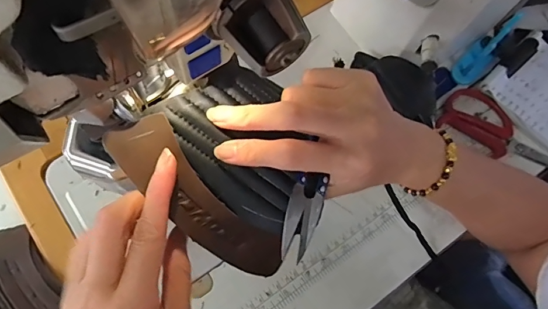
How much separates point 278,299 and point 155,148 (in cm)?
21.5

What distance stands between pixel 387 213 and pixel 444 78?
0.179 m

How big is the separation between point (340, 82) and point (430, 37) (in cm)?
19.2

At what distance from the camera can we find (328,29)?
0.473m

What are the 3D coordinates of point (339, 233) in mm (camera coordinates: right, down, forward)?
(64, 78, 400)

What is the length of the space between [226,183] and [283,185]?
3.5 cm

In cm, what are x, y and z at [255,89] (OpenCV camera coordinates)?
(-1.2, -4.2, 25.5)

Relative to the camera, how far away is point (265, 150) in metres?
0.220

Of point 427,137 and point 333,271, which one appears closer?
point 427,137

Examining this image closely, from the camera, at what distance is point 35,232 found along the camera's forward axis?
381 mm

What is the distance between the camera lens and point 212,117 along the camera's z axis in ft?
0.762

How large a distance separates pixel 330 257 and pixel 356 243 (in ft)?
0.096

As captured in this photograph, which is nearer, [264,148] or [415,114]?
[264,148]

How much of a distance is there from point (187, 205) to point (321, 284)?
19.2cm

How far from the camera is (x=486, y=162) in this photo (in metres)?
0.345

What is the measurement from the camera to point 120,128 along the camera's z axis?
0.719ft

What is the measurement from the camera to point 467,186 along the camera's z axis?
32.4 cm

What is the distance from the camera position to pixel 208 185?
0.243m

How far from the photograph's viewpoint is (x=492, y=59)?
0.459m

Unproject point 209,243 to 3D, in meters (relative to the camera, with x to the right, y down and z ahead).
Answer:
(-0.040, 0.054, 0.245)

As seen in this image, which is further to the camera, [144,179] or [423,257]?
[423,257]

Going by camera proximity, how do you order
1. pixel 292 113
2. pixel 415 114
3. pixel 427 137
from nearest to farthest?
pixel 292 113 → pixel 427 137 → pixel 415 114

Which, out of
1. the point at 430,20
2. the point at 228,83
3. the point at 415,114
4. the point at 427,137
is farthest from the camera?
the point at 415,114
